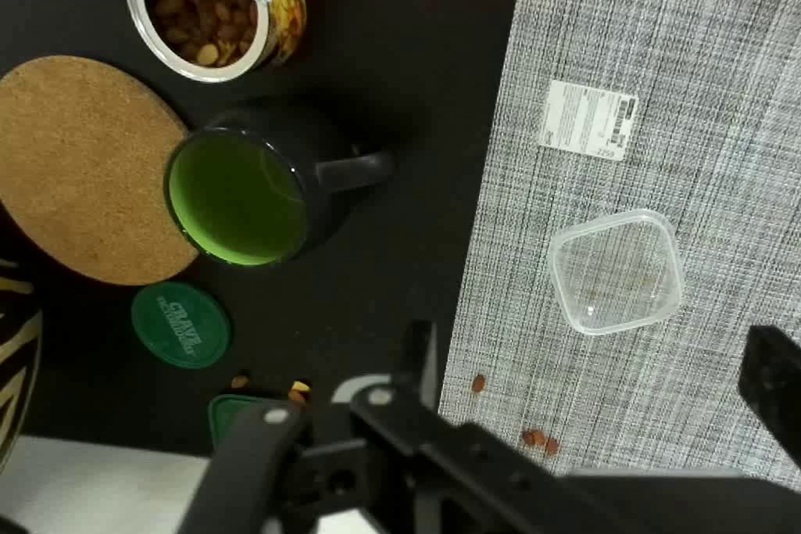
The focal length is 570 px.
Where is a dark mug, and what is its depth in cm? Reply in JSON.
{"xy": [234, 212], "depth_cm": 36.3}
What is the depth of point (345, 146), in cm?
38.1
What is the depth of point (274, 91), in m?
0.415
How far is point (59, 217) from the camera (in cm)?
47.3
